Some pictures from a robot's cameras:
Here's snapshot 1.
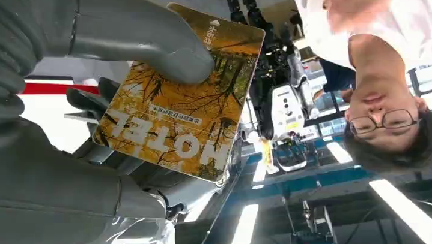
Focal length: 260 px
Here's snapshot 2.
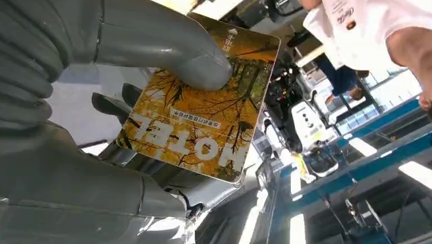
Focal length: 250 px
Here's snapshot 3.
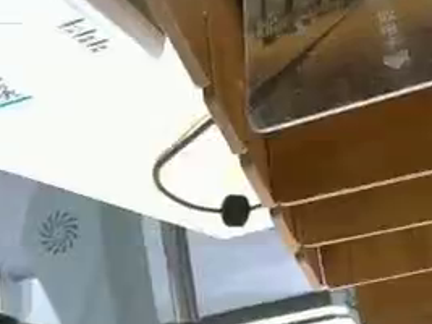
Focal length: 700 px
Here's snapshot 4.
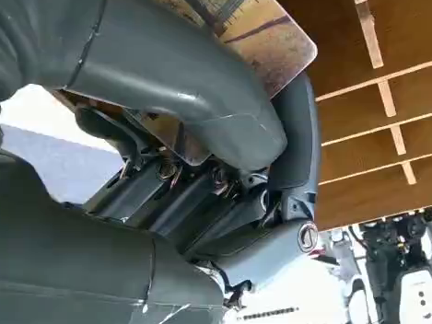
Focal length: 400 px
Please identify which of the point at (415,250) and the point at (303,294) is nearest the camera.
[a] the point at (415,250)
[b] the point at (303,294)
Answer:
[a]
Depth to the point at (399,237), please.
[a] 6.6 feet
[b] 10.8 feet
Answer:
[a]
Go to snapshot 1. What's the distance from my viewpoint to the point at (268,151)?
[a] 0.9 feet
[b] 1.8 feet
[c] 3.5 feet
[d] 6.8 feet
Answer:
[d]
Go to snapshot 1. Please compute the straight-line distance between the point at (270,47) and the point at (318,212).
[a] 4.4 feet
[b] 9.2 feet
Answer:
[a]
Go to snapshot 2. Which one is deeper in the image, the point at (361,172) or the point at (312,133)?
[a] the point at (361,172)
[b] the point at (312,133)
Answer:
[a]
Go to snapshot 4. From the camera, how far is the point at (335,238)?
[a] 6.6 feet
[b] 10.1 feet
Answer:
[a]
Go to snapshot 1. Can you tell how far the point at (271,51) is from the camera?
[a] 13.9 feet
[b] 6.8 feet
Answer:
[b]
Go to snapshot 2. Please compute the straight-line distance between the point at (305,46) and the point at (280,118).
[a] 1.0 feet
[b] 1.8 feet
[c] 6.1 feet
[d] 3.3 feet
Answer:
[d]
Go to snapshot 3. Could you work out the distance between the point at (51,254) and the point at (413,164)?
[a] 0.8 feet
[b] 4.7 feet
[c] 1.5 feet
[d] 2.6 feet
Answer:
[b]
